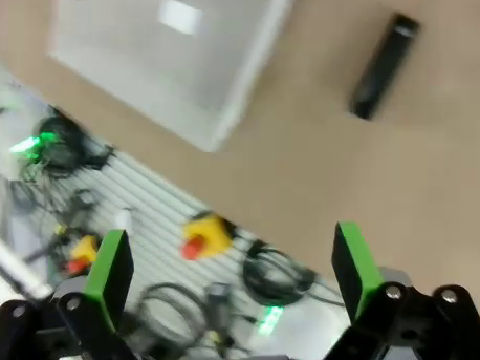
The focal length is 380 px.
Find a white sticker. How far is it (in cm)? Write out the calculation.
Position in the image: (178, 16)
Endpoints: (174, 28), (184, 3)
Span in pixels = sqrt((184 - 174)**2 + (28 - 3)**2) = 27 px
Physical span ~ 3.6 cm
Depth = focal length * physical span / span in pixels = 380 * 3.6 / 27 = 50.7 cm
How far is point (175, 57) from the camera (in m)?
0.503
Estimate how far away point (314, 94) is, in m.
0.438
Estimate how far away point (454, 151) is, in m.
0.382
